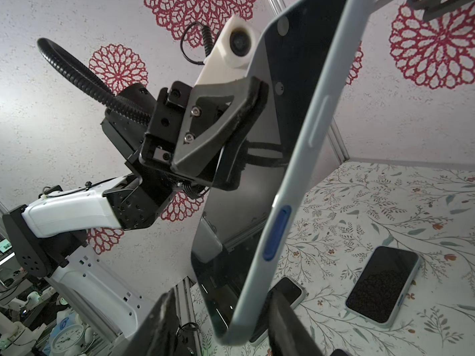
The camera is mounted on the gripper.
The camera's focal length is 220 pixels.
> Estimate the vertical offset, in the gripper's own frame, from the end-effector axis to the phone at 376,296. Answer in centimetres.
down by 25.6 cm
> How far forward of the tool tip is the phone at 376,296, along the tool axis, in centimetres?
19.3 cm
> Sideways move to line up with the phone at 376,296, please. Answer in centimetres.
right by 26.8 cm
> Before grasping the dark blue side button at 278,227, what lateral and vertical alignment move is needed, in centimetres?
right by 2.1 cm, then up by 3.8 cm
